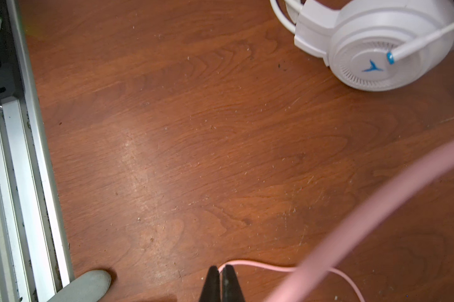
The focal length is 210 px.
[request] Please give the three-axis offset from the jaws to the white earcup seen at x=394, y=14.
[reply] 0.137 m to the right, 0.107 m up, 0.128 m forward.
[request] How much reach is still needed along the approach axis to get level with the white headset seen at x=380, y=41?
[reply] 0.133 m.
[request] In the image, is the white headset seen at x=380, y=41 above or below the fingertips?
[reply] Above.
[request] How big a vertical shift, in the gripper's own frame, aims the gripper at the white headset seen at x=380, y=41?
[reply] 0.089 m up.
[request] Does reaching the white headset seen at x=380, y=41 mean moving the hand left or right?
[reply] Right.
